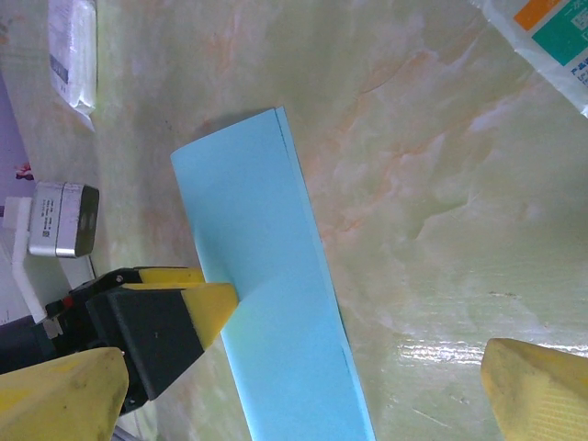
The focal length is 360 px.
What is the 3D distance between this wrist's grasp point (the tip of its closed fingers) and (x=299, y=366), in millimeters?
145

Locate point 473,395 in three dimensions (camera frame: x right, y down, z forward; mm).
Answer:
(76, 75, 153)

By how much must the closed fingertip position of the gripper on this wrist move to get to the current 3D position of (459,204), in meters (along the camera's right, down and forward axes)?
(0.063, -0.043, 0.048)

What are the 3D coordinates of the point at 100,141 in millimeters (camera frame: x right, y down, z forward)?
(-210, -86, 381)

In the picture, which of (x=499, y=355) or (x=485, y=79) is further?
(x=485, y=79)

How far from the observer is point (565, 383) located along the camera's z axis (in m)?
0.067

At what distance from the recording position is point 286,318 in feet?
0.744

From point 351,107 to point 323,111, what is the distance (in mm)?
16

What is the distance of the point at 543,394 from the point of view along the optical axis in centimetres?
7.1

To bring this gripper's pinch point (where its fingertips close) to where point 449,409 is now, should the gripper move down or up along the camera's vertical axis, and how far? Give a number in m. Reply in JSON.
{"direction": "down", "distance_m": 0.050}

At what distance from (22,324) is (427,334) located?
21.5 centimetres

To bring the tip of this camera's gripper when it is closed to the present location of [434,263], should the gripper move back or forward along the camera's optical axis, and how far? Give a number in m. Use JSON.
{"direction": "forward", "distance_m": 0.060}

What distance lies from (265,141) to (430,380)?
0.496 feet

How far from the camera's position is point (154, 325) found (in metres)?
0.182

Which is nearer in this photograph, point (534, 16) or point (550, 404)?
point (550, 404)

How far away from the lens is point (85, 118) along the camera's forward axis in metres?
0.363

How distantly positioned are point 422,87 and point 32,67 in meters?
0.574

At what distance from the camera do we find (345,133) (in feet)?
0.557

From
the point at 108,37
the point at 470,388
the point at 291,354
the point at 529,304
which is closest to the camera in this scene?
the point at 529,304

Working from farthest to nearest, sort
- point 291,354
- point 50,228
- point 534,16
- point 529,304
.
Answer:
point 291,354
point 50,228
point 529,304
point 534,16

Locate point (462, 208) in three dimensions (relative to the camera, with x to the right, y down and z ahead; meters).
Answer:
(0.065, -0.005, 0.140)

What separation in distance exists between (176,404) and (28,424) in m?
0.374

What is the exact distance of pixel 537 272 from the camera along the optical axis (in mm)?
127

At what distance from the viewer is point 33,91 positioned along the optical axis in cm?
51.8

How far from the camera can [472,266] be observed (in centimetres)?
14.2

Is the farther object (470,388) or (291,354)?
(291,354)

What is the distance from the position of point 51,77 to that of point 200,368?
33.4 centimetres
